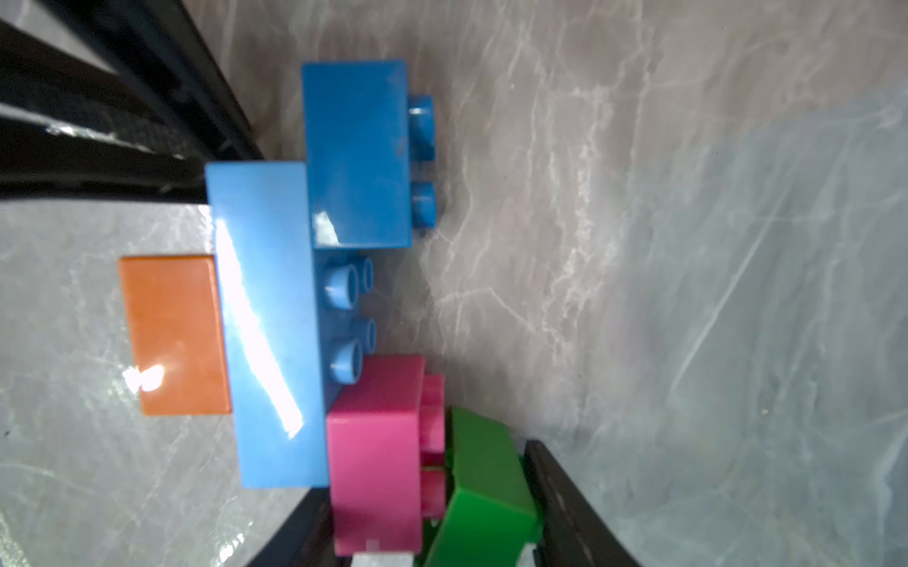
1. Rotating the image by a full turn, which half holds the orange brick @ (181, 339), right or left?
left
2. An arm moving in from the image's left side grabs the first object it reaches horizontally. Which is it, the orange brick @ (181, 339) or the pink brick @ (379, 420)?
the orange brick
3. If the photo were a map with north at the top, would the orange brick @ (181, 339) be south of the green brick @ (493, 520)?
no
